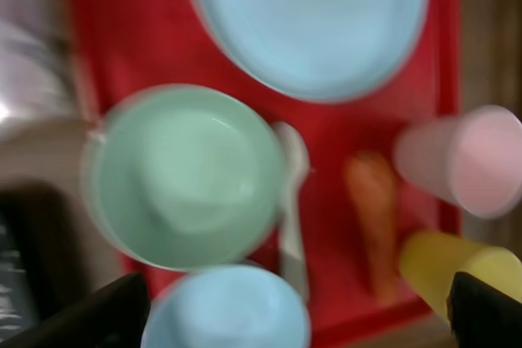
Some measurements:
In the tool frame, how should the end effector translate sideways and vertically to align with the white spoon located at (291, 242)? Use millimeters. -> In the gripper's own frame, pointing the fingers straight at the white spoon located at (291, 242) calls for a shift of 8 millimeters to the left and 105 millimeters down.
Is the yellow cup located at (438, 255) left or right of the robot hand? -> Right, judging by the image.
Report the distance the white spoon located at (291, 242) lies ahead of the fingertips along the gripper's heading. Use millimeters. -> 155 millimeters from the fingertips.
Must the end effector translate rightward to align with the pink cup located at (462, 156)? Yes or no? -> Yes.
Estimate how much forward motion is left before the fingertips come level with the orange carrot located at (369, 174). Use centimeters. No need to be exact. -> I'd say 16 centimeters.
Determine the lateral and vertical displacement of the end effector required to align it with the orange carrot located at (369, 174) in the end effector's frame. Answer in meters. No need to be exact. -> It's 0.05 meters to the right and 0.04 meters down.
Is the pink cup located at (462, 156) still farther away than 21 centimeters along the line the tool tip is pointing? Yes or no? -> No.
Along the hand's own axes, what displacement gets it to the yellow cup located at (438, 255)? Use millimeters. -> The fingertips will meet the yellow cup located at (438, 255) after a gripper-frame move of 114 millimeters to the right, 111 millimeters down and 145 millimeters forward.
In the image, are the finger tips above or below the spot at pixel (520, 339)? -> In the image, the finger tips are above the spot at pixel (520, 339).
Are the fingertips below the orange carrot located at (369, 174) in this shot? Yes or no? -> Yes.
